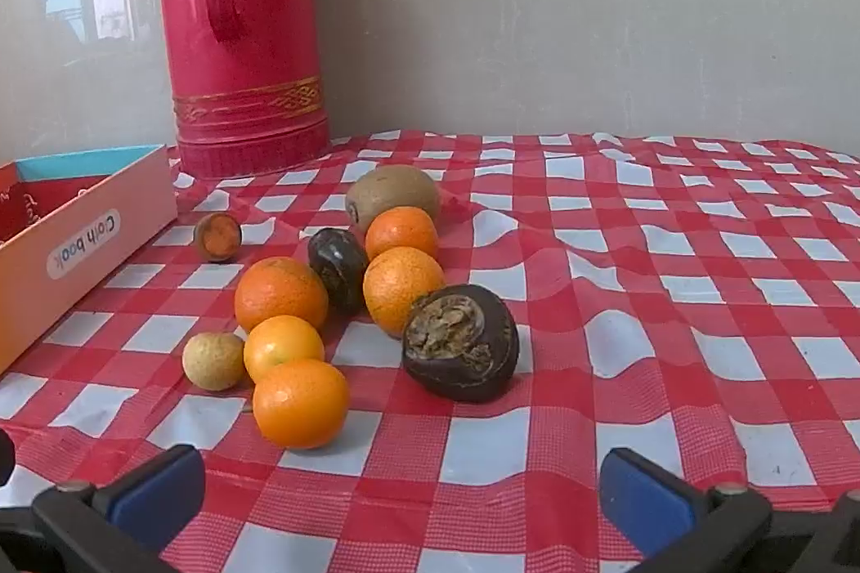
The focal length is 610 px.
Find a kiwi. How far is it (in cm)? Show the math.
Position in the image: (390, 186)
Opposite edges: (346, 201), (438, 190)
Apparent size = sqrt((438 - 346)^2 + (201 - 190)^2) = 93 px
Actual size: about 5.6 cm
Distance from the camera = focal length * actual size / apparent size = 610 * 5.6 / 93 = 36.7 cm
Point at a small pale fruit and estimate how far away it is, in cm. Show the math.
Position in the image: (213, 356)
Opposite edges: (213, 333), (213, 391)
Apparent size = 391 - 333 = 58 px
Actual size: about 2.4 cm
Distance from the camera = focal length * actual size / apparent size = 610 * 2.4 / 58 = 25.2 cm
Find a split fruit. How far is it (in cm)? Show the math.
Position in the image: (459, 337)
Opposite edges: (403, 343), (519, 343)
Apparent size = 519 - 403 = 116 px
Actual size: about 4.3 cm
Distance from the camera = focal length * actual size / apparent size = 610 * 4.3 / 116 = 22.6 cm
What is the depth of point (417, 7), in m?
0.570
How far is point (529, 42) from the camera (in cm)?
56.9
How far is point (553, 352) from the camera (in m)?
0.254
